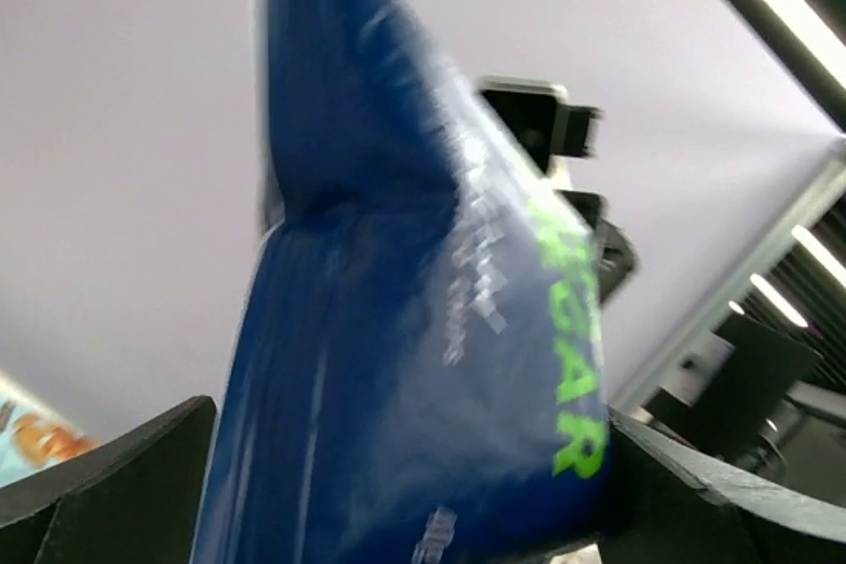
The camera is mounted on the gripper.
[INFO] fingertip-to-bag near 409,449 distance (inches): 2.5
